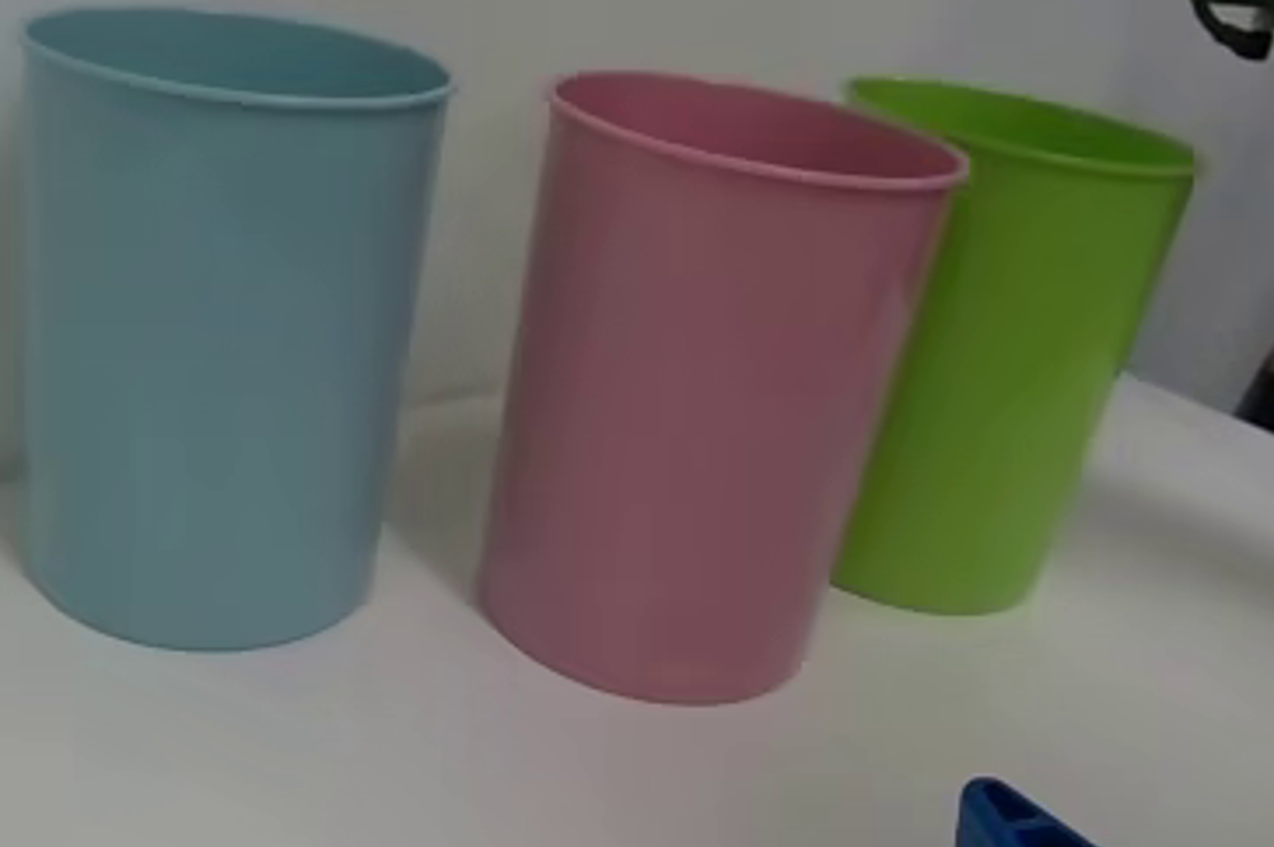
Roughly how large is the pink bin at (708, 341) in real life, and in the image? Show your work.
Real span ~ 26.1 cm
Edges: (575, 675), (773, 92)
Span in pixels = sqrt((773 - 575)**2 + (675 - 92)**2) = 616 px
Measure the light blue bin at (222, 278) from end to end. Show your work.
Real span ~ 25.0 cm
Edges: (238, 19), (238, 645)
Span in pixels = 645 - 19 = 626 px
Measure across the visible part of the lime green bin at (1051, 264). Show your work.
Real span ~ 24.1 cm
Edges: (1011, 602), (1022, 98)
Span in pixels = sqrt((1022 - 1011)**2 + (602 - 98)**2) = 504 px
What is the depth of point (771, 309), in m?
0.47
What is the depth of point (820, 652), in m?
0.59
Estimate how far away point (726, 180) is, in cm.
44.3
